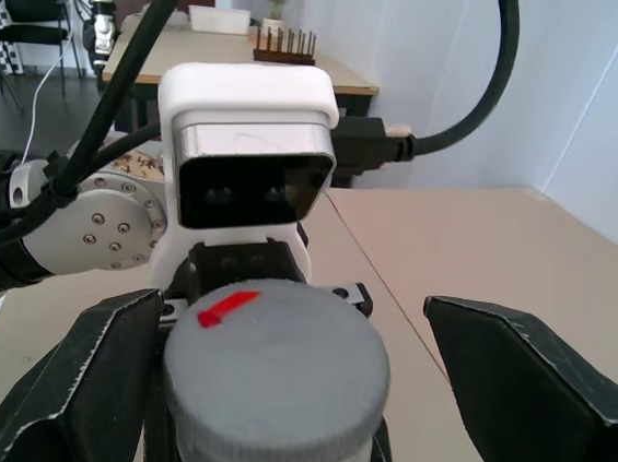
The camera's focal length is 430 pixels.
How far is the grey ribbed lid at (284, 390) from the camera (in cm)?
8.3
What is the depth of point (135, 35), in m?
0.107
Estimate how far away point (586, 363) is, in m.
0.065
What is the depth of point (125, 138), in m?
0.140
